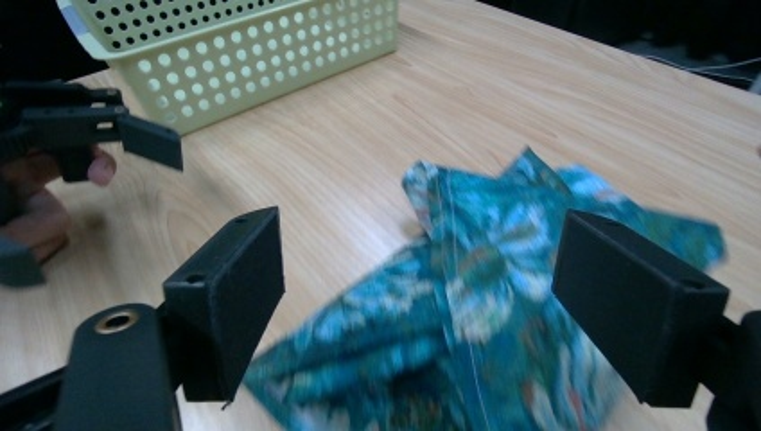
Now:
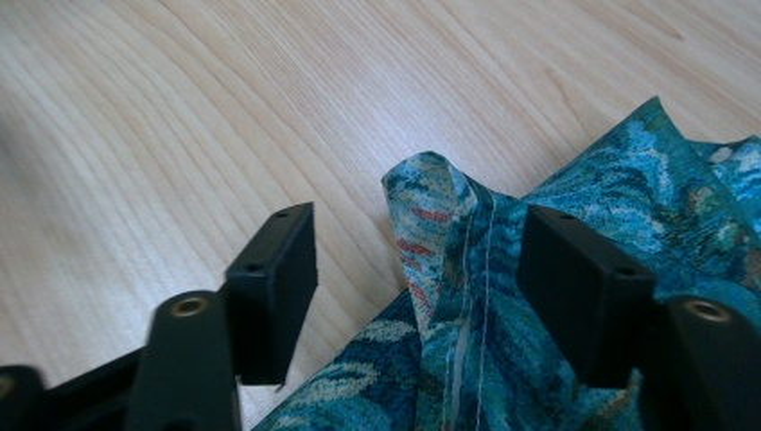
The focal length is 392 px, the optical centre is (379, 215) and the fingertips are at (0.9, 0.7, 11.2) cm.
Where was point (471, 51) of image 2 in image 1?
[449, 145]
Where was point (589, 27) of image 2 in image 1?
[509, 133]
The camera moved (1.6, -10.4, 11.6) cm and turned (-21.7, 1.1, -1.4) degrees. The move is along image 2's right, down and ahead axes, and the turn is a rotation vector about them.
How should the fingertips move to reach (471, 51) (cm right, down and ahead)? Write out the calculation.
Same point in image 1: (449, 145)
Lens distortion: small
Without the rotation = (449, 145) rotated by (21.7, -1.1, 1.4) degrees = (455, -26)
Shift in y = -26 - 51 = -77 px
Pixels from centre = -26 - 215 = -241 px
Depth = (focal length * move down - pixels from centre * move ahead) / shift = (392 * (-10.4) - (-241) * 11.6) / (-77) = (-4076.8 - (-2795.6)) / (-77) = -1281.2 / (-77) = 16.6 cm
Right of the camera = (x - centre x) * depth / focal length = (471 - 379) * 16.6 / 392 = 3.9 cm
Down from the camera = (y - centre y) * depth / focal length = (51 - 215) * 16.6 / 392 = -6.9 cm
From the fingertips = (right, down, depth) - fingertips = (3.9, -6.9, 16.6) - (0.9, 0.7, 11.2) = (3.0, -7.6, 5.4) cm
Between the fingers? no
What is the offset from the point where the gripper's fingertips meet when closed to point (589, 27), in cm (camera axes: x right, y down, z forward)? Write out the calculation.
Same point in image 1: (509, 133)
Lens distortion: small
Without the rotation = (509, 133) rotated by (21.7, -1.1, 1.4) degrees = (526, -39)
Shift in y = -39 - 27 = -66 px
Pixels from centre = -39 - 215 = -254 px
Depth = (focal length * move down - pixels from centre * move ahead) / shift = (392 * (-10.4) - (-254) * 11.6) / (-66) = (-4076.8 - (-2946.4)) / (-66) = -1130.4 / (-66) = 17.1 cm
Right of the camera: about 9.3 cm
Down from the camera: about -8.3 cm
From the fingertips = (right, down, depth) - fingertips = (9.3, -8.3, 17.1) - (0.9, 0.7, 11.2) = (8.4, -9.0, 5.9) cm
Between the fingers? no
